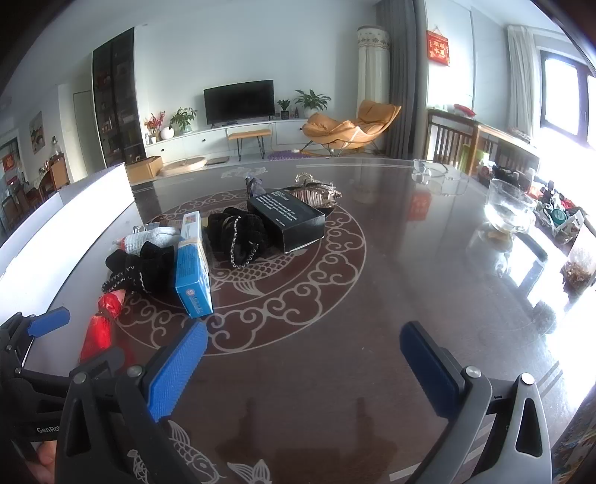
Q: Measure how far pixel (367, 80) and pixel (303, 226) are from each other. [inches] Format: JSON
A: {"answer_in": 119.6}
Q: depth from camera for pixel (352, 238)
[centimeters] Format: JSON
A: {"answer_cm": 31.1}
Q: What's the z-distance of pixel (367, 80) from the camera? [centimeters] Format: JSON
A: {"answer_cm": 219.0}
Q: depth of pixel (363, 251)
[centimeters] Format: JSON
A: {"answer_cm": 28.9}
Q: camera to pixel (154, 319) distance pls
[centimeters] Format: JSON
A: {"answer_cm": 20.7}
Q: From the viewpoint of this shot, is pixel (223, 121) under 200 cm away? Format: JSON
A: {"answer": false}
